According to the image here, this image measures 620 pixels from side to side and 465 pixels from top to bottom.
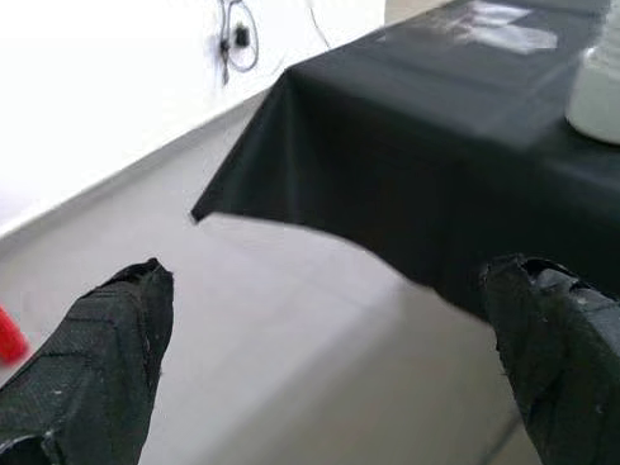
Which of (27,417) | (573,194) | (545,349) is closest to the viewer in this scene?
(27,417)

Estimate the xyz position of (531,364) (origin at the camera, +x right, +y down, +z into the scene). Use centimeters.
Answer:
(3.6, 2.2, 8.7)

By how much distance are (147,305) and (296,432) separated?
89.1 cm

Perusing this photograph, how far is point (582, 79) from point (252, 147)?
0.219 metres

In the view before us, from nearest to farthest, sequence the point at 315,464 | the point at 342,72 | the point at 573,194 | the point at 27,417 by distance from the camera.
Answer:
the point at 27,417
the point at 573,194
the point at 342,72
the point at 315,464

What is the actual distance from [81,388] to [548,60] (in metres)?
0.400

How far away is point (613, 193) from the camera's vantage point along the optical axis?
0.824 feet

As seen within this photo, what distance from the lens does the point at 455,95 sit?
337 mm

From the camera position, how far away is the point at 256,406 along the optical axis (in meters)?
0.958

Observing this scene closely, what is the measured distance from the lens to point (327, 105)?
0.361 meters

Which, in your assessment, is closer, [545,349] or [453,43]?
[545,349]

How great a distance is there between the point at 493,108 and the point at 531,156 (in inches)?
2.24

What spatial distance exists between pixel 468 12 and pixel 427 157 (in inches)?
9.11

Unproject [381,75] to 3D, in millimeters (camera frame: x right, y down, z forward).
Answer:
(50, -111, 366)

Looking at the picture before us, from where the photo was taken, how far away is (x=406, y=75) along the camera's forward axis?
36.4 cm

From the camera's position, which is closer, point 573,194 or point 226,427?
point 573,194

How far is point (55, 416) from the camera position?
0.196 ft

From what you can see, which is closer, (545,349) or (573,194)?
(545,349)

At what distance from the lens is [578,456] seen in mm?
75

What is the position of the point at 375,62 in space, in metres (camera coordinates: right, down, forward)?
(0.049, -0.125, 0.383)

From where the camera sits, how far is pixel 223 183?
39.6 cm

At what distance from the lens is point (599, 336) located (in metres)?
0.073
